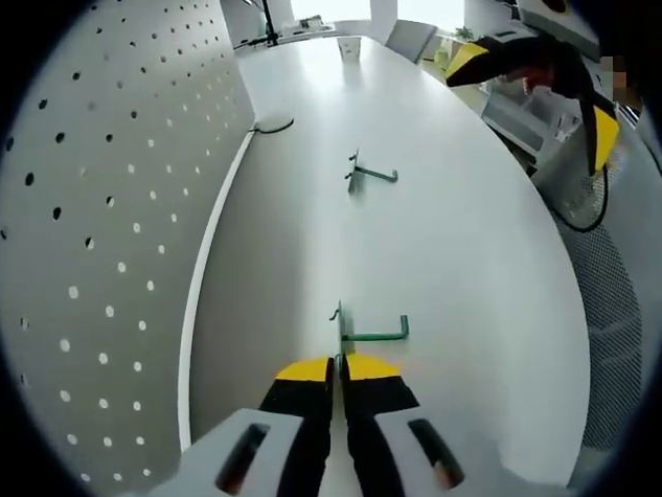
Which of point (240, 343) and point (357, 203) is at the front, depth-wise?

Point (240, 343)

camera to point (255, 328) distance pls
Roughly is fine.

14 centimetres

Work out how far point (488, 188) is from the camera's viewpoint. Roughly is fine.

18 centimetres

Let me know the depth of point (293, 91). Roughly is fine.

35 centimetres

